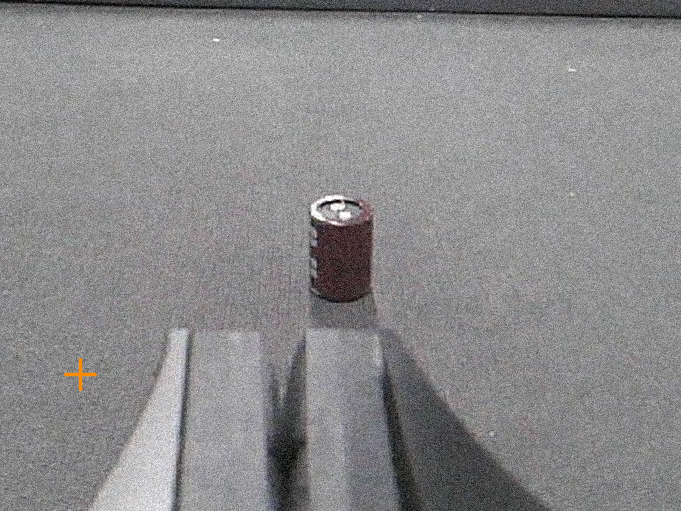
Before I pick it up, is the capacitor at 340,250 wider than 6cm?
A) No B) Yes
A

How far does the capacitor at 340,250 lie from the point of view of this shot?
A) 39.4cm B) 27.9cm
A

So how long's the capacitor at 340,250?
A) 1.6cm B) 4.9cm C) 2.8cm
B

